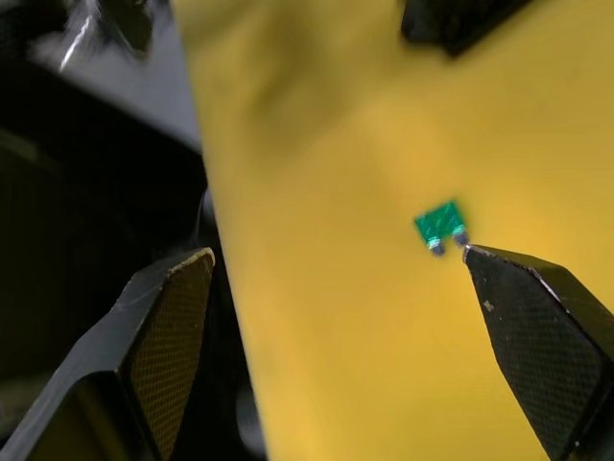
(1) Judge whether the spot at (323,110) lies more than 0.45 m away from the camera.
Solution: No.
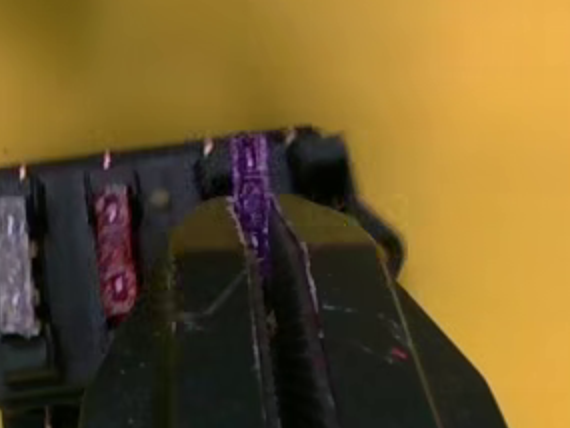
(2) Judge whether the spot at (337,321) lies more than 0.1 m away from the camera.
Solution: No.
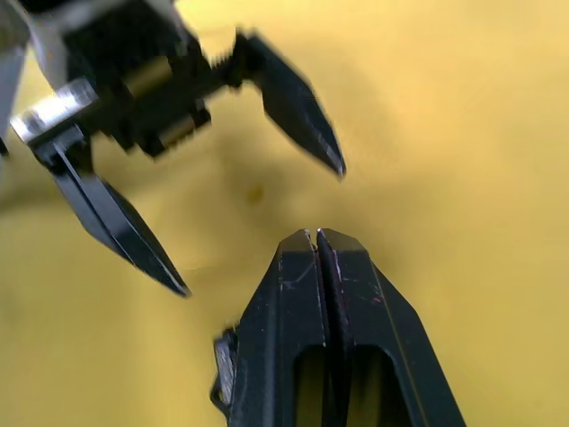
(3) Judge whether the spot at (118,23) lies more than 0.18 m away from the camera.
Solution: No.
